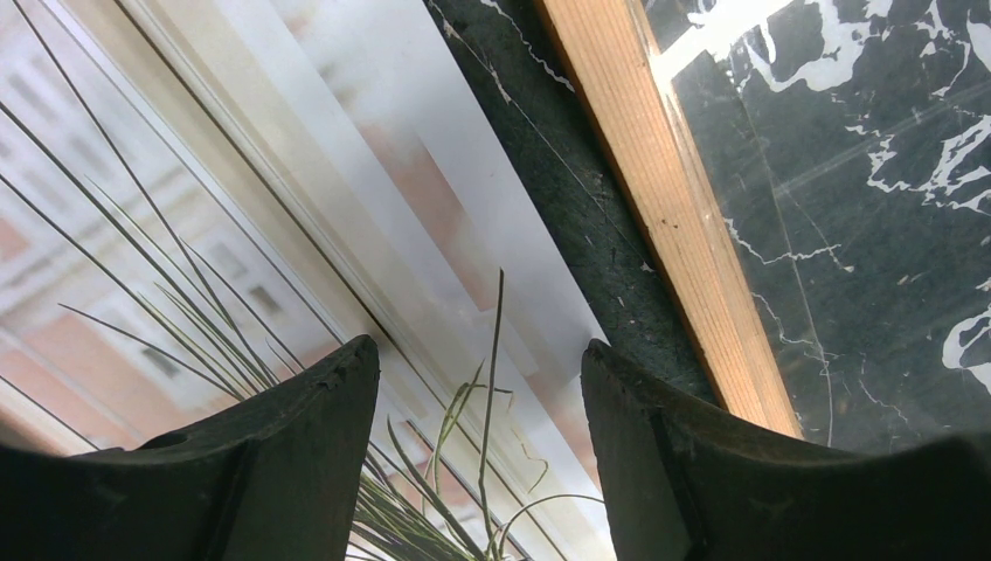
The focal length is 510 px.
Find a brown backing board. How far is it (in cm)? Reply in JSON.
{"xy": [600, 32], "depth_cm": 11.1}
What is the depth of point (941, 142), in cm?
12.7
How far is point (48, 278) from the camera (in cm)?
13.7
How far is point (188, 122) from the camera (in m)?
0.117
